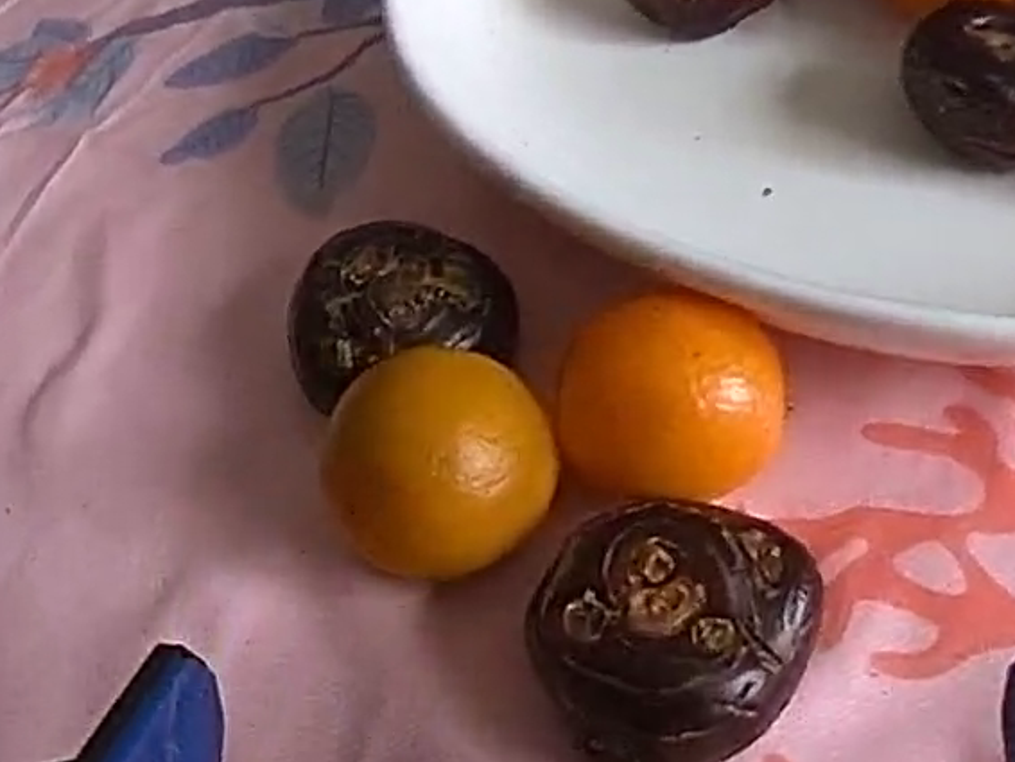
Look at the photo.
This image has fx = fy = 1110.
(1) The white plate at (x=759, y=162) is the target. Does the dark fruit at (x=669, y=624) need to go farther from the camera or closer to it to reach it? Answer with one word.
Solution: Farther.
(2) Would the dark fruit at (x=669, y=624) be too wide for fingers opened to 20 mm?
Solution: Yes.
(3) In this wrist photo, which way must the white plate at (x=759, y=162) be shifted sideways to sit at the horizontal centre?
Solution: Left.
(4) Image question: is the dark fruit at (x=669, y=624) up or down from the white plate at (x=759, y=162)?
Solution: Down.
